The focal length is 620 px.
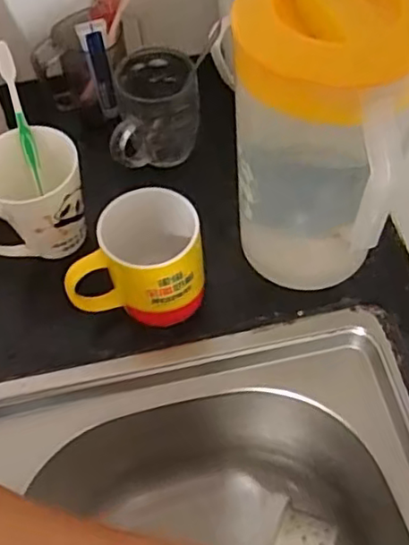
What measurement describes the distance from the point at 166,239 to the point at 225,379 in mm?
133

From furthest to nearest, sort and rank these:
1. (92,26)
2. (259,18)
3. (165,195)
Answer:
(92,26), (165,195), (259,18)

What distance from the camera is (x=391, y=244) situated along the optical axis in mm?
570

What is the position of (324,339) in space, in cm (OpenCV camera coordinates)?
(10.5, 5.9, 53.5)

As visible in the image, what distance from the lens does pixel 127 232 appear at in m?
0.536

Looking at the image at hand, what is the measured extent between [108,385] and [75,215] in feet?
0.505

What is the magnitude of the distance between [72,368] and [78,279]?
0.258 ft

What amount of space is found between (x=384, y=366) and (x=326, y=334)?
56 millimetres

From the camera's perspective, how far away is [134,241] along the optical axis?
0.543 metres

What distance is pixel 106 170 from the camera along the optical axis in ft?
2.357

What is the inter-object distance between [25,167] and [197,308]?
0.198m

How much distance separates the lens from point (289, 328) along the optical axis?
54.0cm

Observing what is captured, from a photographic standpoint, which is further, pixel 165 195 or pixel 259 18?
pixel 165 195

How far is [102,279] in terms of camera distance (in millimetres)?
509

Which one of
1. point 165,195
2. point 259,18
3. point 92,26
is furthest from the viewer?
point 92,26

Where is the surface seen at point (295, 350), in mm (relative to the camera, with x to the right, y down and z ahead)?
(80, 69, 537)

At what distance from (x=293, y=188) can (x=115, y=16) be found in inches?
10.06

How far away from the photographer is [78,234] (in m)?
0.583

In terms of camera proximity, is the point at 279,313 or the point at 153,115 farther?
the point at 153,115

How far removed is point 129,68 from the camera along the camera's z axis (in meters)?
0.628

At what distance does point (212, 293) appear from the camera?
1.847ft

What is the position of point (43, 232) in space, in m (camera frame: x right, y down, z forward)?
(-0.140, -0.034, 0.552)
